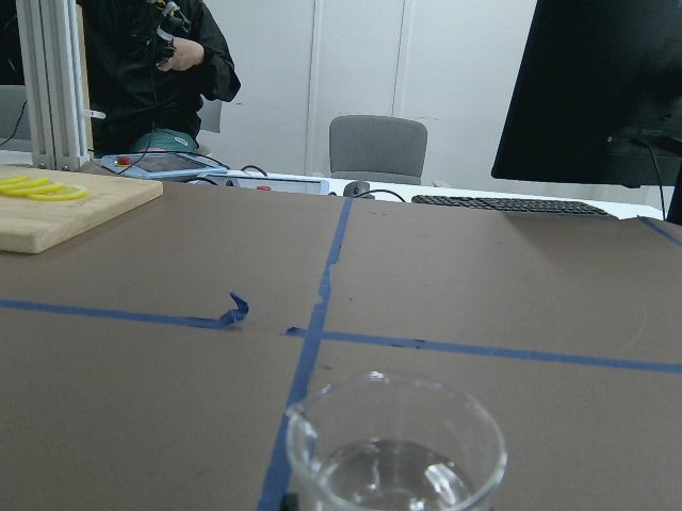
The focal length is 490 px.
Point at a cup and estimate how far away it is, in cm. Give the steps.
Position in the image: (382, 442)
Edges: (287, 441), (503, 441)
Apparent size = 503 − 287 = 216 px
True size ≈ 9.9 cm
Distance from the camera = focal length × true size / apparent size = 490 × 9.9 / 216 = 22.5 cm
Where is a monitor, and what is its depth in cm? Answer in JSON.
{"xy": [595, 105], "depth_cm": 71.5}
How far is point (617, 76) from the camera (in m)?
0.704
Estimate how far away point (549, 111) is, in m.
0.702
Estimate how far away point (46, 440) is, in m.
0.209
